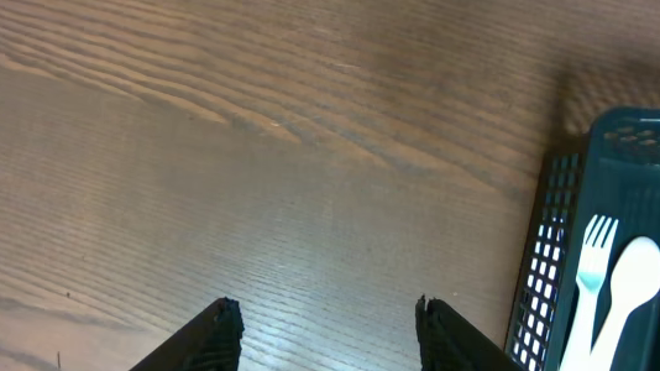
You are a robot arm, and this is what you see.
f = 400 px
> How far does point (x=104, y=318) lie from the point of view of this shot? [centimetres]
33.0 centimetres
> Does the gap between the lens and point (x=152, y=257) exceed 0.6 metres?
no
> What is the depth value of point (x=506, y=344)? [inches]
12.2 inches
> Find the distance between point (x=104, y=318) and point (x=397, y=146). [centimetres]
27.9 centimetres
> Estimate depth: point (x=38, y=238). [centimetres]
33.4 centimetres
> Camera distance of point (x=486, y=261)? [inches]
12.4 inches
